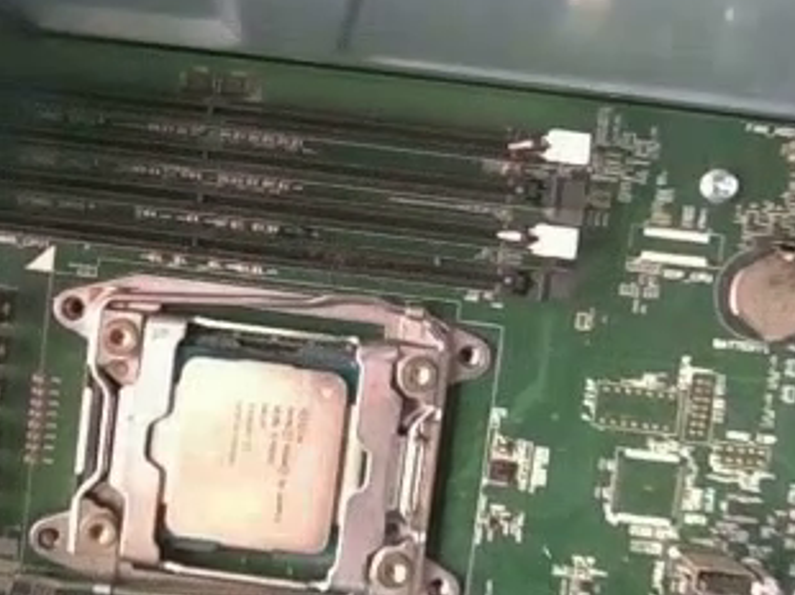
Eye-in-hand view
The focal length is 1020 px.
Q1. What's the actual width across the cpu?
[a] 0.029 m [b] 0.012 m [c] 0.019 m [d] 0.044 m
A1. d

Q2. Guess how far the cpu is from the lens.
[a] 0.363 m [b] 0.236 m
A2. b

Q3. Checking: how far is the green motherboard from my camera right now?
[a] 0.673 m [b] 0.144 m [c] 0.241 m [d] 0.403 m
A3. c

